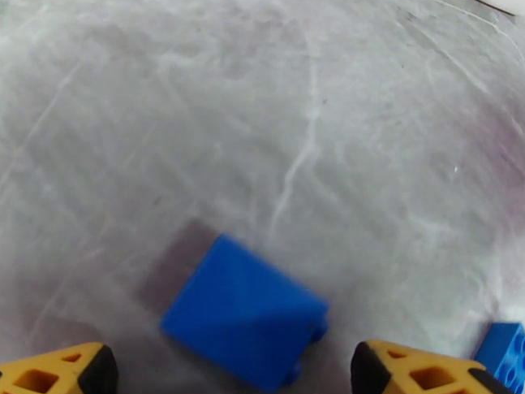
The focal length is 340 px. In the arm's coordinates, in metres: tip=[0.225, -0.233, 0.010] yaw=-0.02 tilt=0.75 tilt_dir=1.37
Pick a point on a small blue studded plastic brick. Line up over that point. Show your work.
Small blue studded plastic brick: pixel (247, 318)
Going straight down, the gripper lands at: (245, 360)
Offset right in the picture: about -0.001 m
Offset up in the picture: about 0.013 m
Picture right, in the arm's axes = (cos(yaw), sin(yaw)) = (cos(-0.02), sin(-0.02)) = (1.000, -0.020)
Picture up, in the arm's axes = (-sin(yaw), cos(yaw)) = (0.020, 1.000)
Move = offset right * picture right + offset up * picture up = -0.001 * (1.000, -0.020) + 0.013 * (0.020, 1.000) = (-0.001, 0.013) m
New position = tip + move = (0.225, -0.233) + (-0.001, 0.013) = (0.224, -0.220) m
Length of the move = sqrt((-0.001)^2 + 0.013^2) = 0.013 m
Already lined up (within 0.02 m)? 0.013 < 0.02, so yes
